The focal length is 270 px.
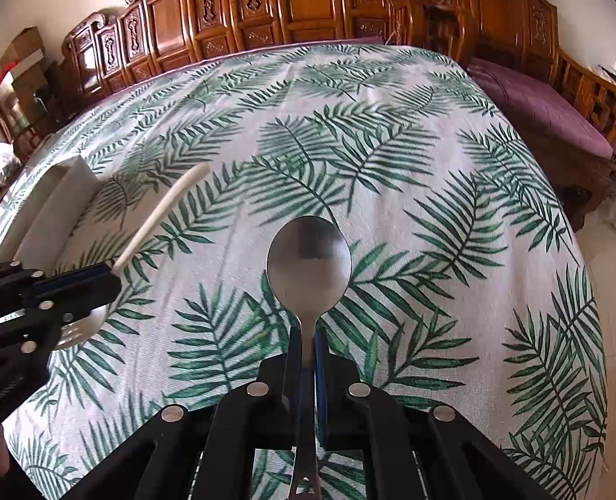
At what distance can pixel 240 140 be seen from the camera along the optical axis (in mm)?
267

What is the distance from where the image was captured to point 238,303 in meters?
0.161

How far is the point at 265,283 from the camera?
0.168m

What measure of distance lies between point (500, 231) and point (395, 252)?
0.090 m

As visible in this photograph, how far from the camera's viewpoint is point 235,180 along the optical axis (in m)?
0.229

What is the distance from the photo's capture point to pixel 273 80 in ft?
1.202

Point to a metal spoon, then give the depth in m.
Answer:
[307, 263], 0.136 m

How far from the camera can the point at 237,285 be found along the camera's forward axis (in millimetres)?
169

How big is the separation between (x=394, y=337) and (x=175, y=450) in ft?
0.397

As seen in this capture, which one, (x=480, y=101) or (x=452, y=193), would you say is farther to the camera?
(x=480, y=101)

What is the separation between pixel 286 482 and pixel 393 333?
0.326 feet

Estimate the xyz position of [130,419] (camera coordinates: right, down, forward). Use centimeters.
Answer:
(-11.5, 10.6, 12.1)

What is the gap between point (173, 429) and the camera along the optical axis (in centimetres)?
5.5

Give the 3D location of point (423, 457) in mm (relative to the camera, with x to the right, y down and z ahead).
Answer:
(34, 59, 56)

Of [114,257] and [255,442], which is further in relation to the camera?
[114,257]

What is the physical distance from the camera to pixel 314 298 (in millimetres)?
133

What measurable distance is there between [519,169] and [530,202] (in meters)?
0.049

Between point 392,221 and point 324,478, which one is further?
point 392,221
